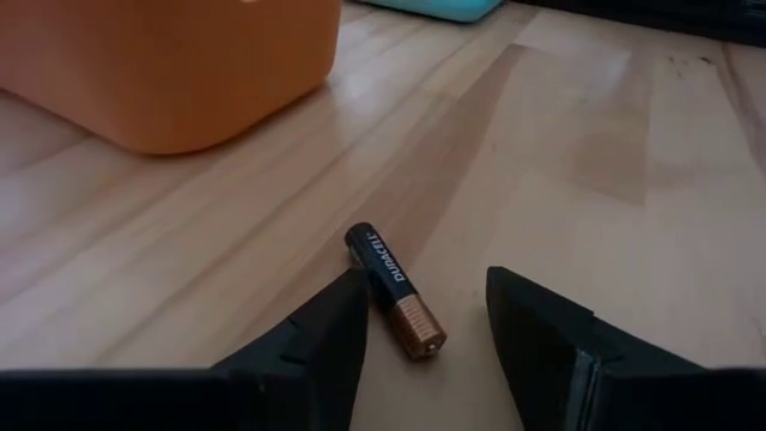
how long is the black-and-copper battery at [395, 291]
A. 6.8 cm B. 4.4 cm
B. 4.4 cm
How wide is the black-and-copper battery at [395, 291] where the fingers would close on it?
1.1 cm
Give me the range from the camera to the black-and-copper battery at [395, 291].
A. 16.6 cm B. 9.9 cm C. 45.9 cm D. 27.6 cm
B. 9.9 cm
How do the counter at [622, 180] and the orange bin at [168, 60] compare, which is closer to the camera?
A. the counter B. the orange bin
B. the orange bin
